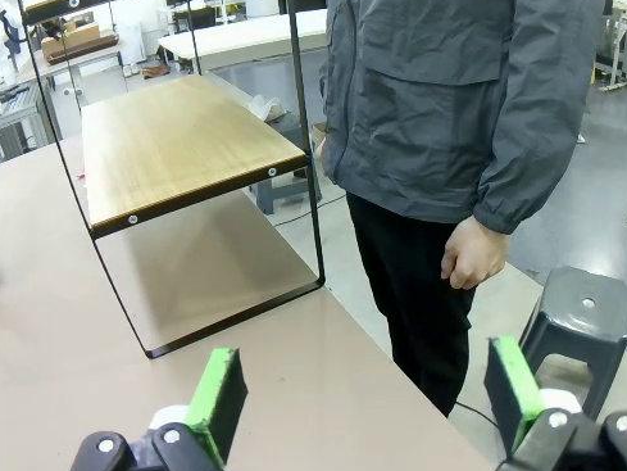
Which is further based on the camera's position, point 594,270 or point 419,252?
point 594,270

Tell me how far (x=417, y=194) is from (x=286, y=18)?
192.7 cm

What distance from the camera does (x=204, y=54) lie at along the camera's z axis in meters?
1.656

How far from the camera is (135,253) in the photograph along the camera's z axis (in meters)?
0.598

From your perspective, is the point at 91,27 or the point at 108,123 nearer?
the point at 108,123

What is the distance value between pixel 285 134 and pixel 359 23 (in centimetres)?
163.5

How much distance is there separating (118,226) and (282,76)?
3.051 m

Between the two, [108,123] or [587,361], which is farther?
[587,361]

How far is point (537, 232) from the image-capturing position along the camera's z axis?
1901mm

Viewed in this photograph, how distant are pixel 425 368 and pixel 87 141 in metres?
0.718

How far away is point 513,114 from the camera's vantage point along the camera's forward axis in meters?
0.459

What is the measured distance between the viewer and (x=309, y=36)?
182.4 centimetres

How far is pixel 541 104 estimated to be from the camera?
1.418ft

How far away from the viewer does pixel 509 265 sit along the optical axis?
1.741 meters

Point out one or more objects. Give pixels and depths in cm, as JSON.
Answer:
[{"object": "person", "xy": [459, 55], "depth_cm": 49.5}, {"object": "shelf", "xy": [178, 139], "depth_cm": 48.4}]

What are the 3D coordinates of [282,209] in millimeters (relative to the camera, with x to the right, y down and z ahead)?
(-157, -129, 2343)

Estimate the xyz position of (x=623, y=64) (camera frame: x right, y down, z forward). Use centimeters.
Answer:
(310.0, -171.2, 367.6)

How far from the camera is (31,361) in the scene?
444 millimetres
